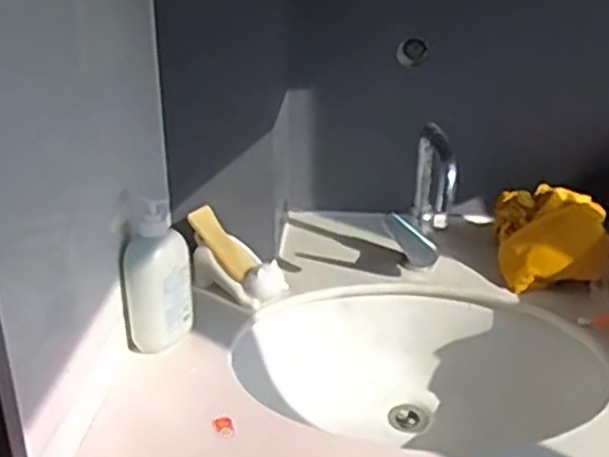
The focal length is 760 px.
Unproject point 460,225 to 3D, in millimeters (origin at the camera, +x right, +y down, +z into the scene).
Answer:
(274, -5, 1334)

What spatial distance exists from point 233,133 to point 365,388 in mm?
441

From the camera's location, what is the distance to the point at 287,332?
1.098 metres

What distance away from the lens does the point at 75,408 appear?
0.806 m

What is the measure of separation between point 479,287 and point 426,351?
12.7 centimetres

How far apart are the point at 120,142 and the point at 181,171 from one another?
0.188 m

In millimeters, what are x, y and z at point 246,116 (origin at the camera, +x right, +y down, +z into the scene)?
(-92, -175, 1186)

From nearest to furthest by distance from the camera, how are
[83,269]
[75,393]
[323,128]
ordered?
[75,393] → [83,269] → [323,128]

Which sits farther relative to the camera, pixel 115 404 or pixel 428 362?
pixel 428 362

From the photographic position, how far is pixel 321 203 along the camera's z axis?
134.6 centimetres

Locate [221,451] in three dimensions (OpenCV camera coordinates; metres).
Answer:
(-0.092, 0.248, 0.839)

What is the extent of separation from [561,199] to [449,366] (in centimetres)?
30.2

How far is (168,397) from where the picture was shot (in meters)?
0.910

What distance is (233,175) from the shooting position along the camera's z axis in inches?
44.33

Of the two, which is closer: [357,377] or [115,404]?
[115,404]

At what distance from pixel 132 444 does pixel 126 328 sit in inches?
6.42

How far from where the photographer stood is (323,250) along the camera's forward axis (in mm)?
1217

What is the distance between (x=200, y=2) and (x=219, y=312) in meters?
0.434

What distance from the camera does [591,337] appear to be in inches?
40.99

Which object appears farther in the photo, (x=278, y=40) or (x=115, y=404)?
(x=278, y=40)

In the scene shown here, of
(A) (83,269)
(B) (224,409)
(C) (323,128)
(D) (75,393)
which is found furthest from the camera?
(C) (323,128)

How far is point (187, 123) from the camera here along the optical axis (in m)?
1.141

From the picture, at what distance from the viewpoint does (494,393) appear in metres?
1.098
